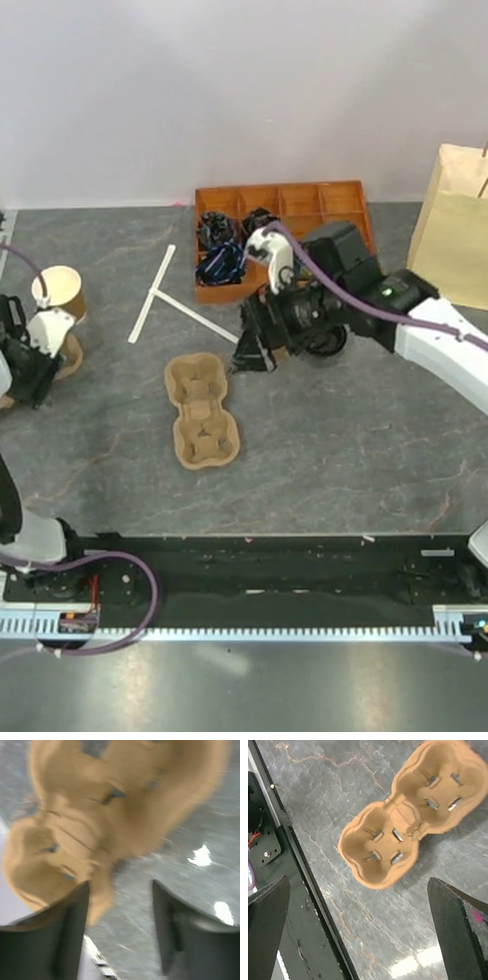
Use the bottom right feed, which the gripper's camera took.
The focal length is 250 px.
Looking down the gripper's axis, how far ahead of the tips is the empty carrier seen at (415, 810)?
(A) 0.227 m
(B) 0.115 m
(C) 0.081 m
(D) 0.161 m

D

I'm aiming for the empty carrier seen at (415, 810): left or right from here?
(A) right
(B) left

A

